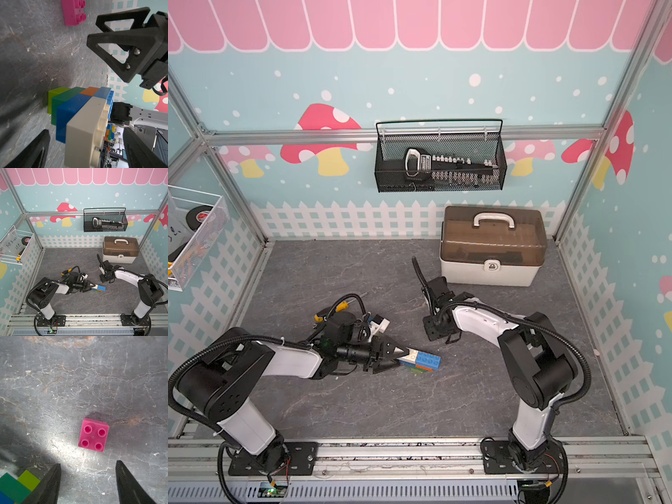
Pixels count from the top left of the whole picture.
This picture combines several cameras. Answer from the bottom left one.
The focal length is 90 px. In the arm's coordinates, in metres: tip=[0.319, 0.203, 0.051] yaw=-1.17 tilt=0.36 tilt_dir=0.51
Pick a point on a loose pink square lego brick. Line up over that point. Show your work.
Loose pink square lego brick: pixel (93, 434)
Going straight down, the gripper lands at: (87, 451)
Offset right in the image ~ 0.006 m
Offset up in the image ~ 0.030 m
Image right, in the arm's axes = (cos(yaw), sin(yaw)) = (cos(-1.17), sin(-1.17)) = (0.390, -0.921)
Image up, in the arm's axes = (-sin(yaw), cos(yaw)) = (0.921, 0.390)
Move = offset right * image right + offset up * image up = 0.006 * (0.390, -0.921) + 0.030 * (0.921, 0.390) = (0.030, 0.006) m
Goal = tip + move = (0.319, 0.203) + (0.030, 0.006) = (0.349, 0.209) m
Length of the move = sqrt(0.030**2 + 0.006**2) = 0.031 m
Lined up already (within 0.02 m)? 0.031 >= 0.02, so no
